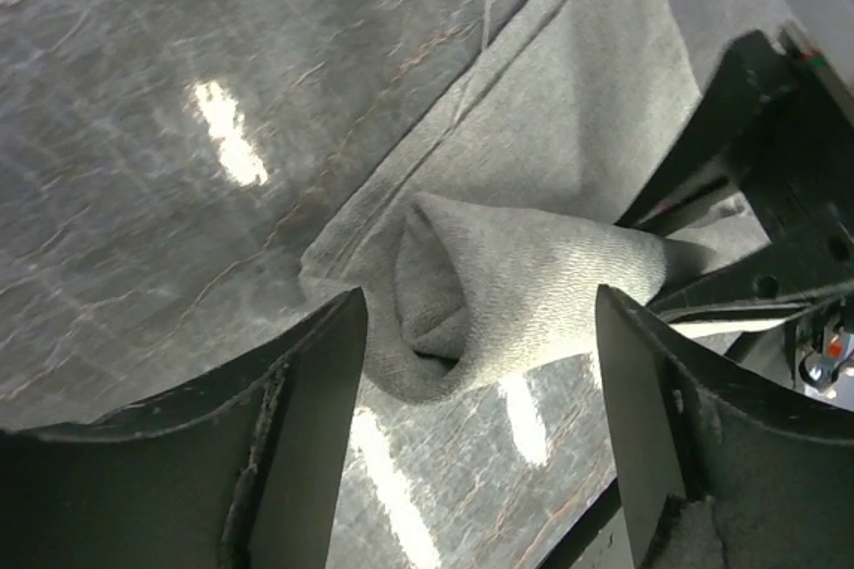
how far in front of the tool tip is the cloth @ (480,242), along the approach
Something like 2.6 centimetres.
